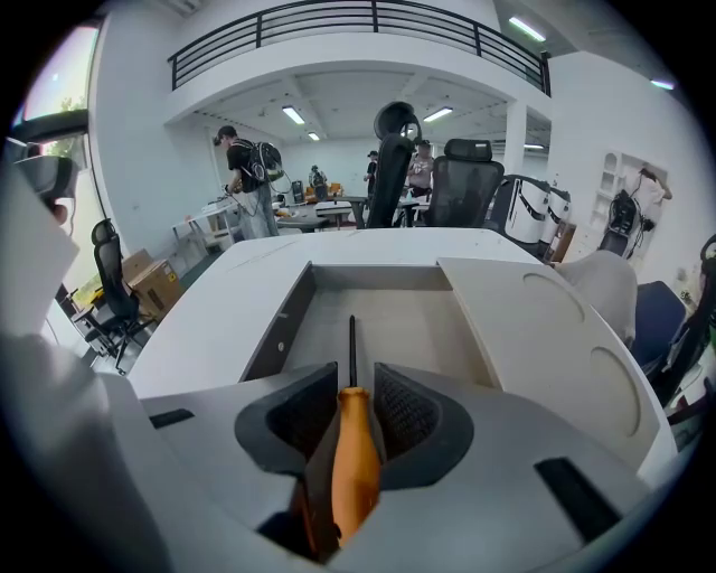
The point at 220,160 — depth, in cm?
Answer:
267.0
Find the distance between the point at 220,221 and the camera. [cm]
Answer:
226.0
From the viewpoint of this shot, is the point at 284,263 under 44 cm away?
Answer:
Yep
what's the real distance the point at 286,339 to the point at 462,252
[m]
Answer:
0.331
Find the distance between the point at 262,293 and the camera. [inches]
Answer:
8.2
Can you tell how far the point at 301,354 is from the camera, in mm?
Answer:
141
